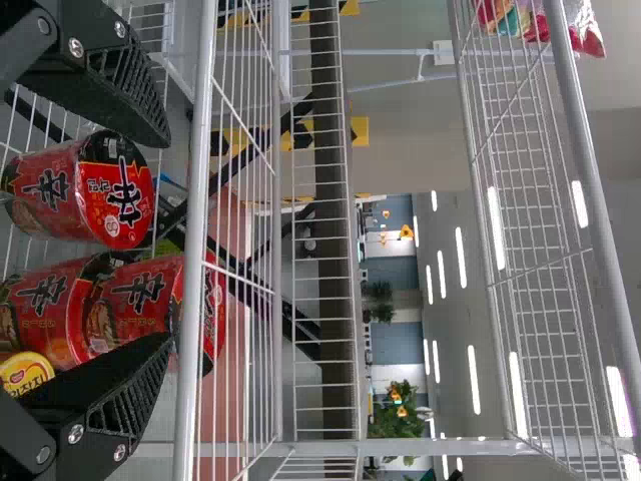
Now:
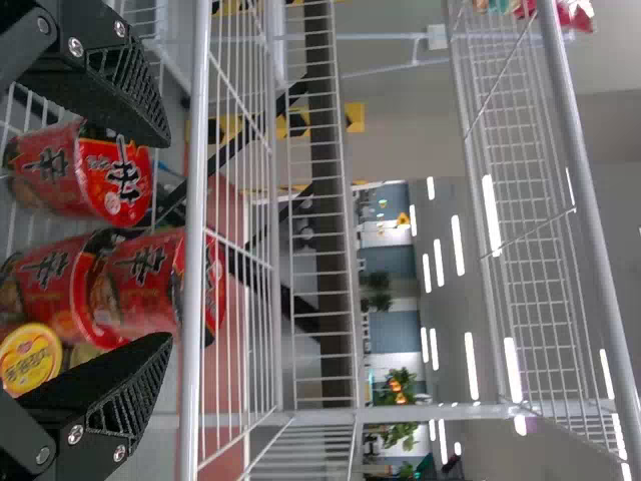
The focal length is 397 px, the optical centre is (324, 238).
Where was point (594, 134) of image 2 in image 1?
[600, 151]
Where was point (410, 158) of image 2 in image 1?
[414, 172]
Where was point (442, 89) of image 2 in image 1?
[447, 104]
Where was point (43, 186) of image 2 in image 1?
[42, 209]
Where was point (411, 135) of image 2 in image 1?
[415, 149]
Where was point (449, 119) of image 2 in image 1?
[454, 134]
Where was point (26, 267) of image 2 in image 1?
[22, 292]
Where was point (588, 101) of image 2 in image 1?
[594, 118]
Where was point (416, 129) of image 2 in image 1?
[420, 144]
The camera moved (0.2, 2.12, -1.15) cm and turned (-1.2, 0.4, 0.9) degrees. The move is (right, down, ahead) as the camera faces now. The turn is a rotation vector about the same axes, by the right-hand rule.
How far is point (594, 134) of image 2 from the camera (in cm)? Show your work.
Same point in image 1: (600, 151)
Lens distortion: small
Without the rotation = (600, 151) rotated by (1.2, -0.4, -0.9) degrees = (596, 138)
Shift in y = 138 - 134 = 4 px, too small to triangulate
Estimated depth: about 187.2 cm
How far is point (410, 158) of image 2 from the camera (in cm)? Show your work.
Same point in image 1: (414, 172)
Lens distortion: small
Without the rotation = (414, 172) rotated by (1.2, -0.4, -0.9) degrees = (410, 162)
Shift in y = 162 - 158 = 4 px, too small to triangulate
Estimated depth: about 204.8 cm
